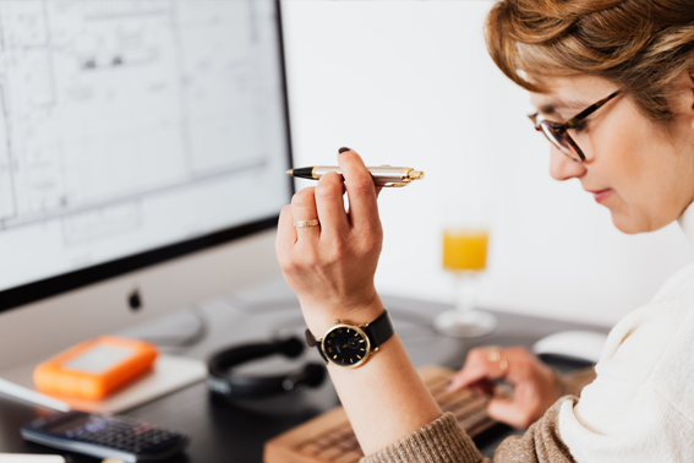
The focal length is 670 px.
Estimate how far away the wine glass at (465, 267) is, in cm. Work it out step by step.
Edge pixels: (465, 229), (464, 337)
Actual span parallel to the image plane ≈ 20.3 cm
Span in pixels = sqrt((465 - 464)^2 + (337 - 229)^2) = 108 px
Depth = focal length * actual span / span in pixels = 670 * 20.3 / 108 = 125.9 cm
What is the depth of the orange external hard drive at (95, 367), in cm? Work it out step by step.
Edge pixels: (47, 393), (146, 341)
Actual span parallel to the image plane ≈ 14.7 cm
Span in pixels = sqrt((146 - 47)^2 + (393 - 341)^2) = 112 px
Depth = focal length * actual span / span in pixels = 670 * 14.7 / 112 = 87.9 cm
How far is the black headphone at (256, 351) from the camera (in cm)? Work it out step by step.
Edge pixels: (207, 385), (324, 367)
Actual span parallel to the image plane ≈ 15.2 cm
Span in pixels = sqrt((324 - 207)^2 + (385 - 367)^2) = 118 px
Depth = focal length * actual span / span in pixels = 670 * 15.2 / 118 = 86.3 cm
